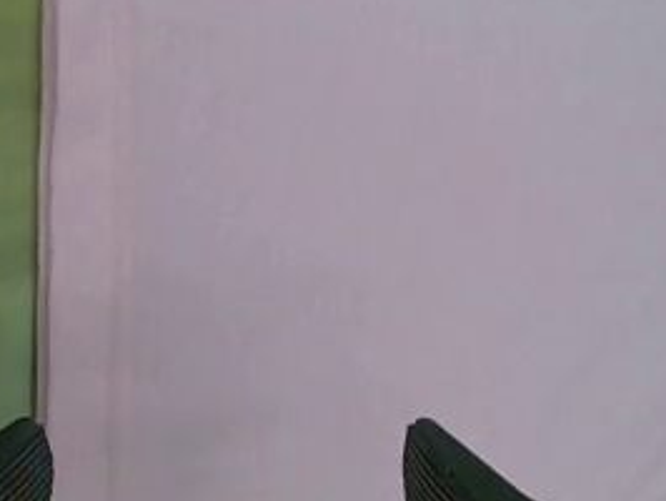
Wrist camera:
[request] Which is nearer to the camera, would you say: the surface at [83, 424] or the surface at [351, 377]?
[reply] the surface at [83, 424]
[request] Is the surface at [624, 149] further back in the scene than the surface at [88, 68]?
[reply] yes
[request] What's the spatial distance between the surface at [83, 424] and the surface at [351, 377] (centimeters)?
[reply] 8.0 centimetres
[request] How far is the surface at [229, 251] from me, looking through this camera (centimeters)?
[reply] 26.5 centimetres
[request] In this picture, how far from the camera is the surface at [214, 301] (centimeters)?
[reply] 26.1 centimetres
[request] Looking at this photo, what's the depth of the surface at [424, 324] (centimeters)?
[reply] 29.5 centimetres
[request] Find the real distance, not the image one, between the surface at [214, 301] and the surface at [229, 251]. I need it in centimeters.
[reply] 1.5 centimetres
